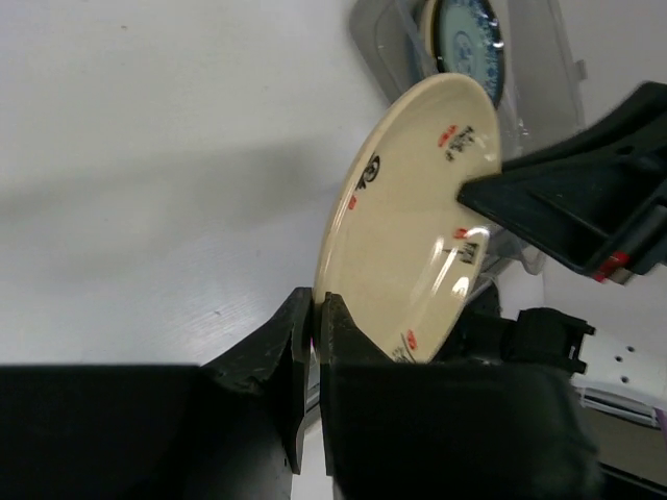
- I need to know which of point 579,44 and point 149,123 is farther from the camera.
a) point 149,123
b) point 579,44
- b
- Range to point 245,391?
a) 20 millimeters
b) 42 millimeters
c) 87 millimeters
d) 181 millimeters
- b
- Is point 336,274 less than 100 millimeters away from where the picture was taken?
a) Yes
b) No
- b
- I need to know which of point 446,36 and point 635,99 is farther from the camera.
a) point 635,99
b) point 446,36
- b
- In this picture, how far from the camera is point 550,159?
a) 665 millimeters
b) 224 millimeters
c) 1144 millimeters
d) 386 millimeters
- b
